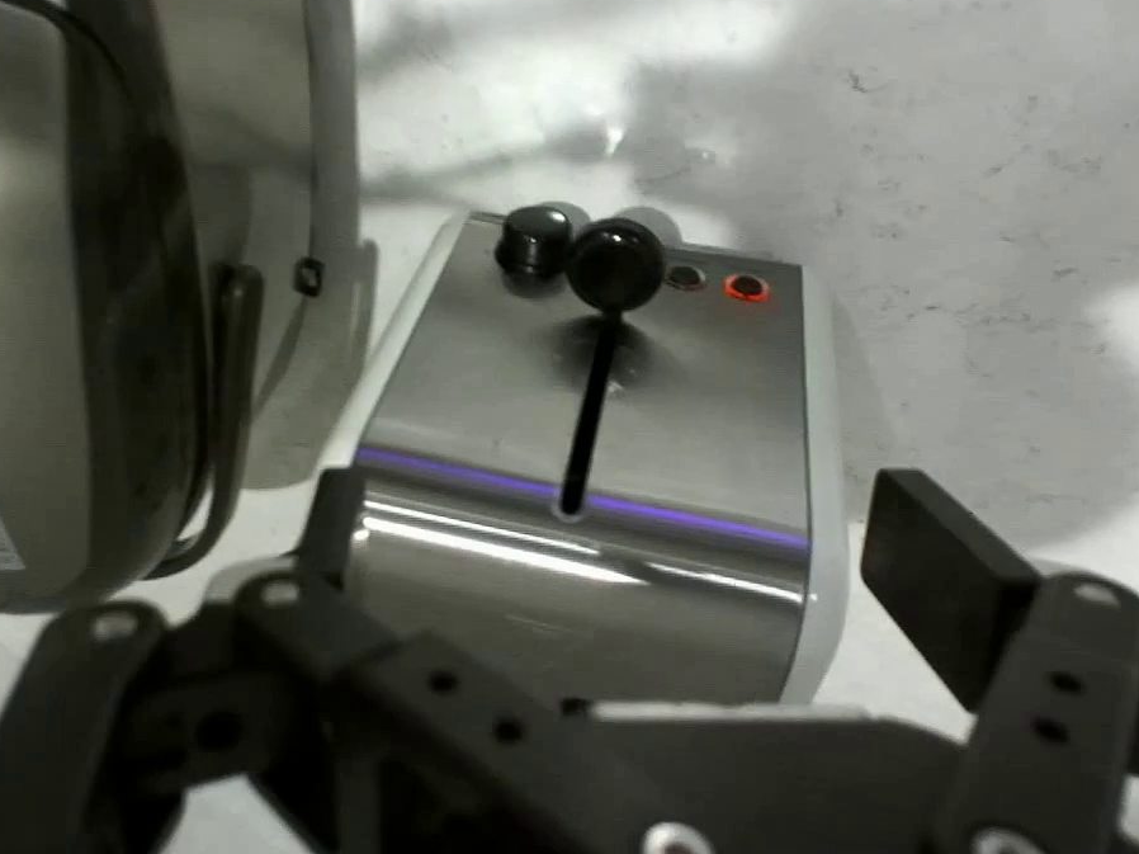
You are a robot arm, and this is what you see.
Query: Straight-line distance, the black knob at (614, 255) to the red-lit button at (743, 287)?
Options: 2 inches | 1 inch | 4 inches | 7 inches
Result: 2 inches
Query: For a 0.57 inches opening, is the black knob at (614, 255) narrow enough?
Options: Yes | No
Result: No
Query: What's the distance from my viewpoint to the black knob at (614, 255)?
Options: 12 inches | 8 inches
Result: 12 inches
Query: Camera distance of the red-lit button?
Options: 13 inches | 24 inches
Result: 13 inches
